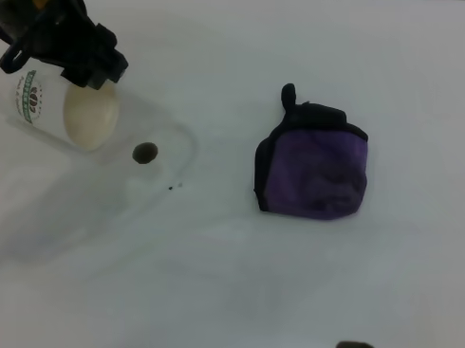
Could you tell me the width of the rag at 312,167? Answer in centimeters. 11
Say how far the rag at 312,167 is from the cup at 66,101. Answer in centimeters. 26
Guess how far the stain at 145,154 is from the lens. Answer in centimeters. 63
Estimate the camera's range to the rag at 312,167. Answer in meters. 0.57
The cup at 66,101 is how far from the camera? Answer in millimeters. 599
